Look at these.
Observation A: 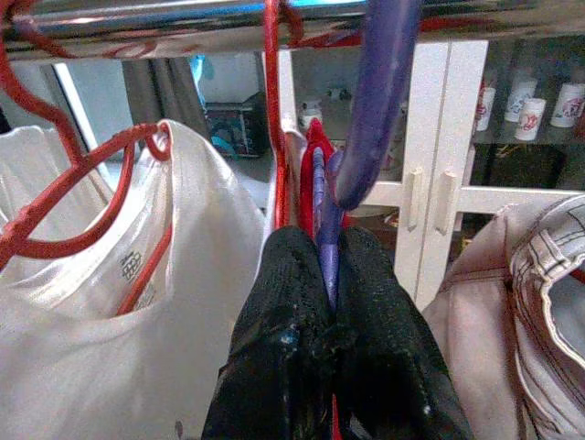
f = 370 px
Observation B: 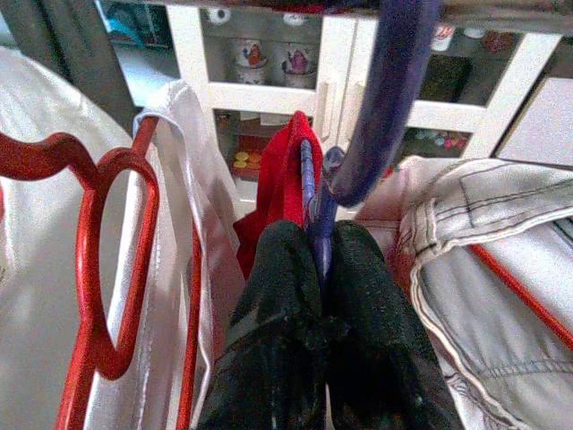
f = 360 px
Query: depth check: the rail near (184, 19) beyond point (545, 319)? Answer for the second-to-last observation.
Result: No.
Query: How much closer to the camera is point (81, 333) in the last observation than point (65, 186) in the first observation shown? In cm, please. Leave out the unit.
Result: 6.7
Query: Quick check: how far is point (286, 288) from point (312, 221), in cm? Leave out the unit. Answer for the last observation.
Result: 2.2
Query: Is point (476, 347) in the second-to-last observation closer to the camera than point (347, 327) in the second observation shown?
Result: No.
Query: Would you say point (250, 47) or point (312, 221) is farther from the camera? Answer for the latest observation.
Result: point (250, 47)
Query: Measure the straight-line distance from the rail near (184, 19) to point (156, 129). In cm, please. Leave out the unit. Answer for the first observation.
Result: 14.8
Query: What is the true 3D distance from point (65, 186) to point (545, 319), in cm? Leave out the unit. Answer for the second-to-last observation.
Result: 26.4
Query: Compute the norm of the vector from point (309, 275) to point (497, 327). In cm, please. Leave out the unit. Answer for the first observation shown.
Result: 25.0
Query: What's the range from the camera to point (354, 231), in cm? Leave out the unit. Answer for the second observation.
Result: 8.1
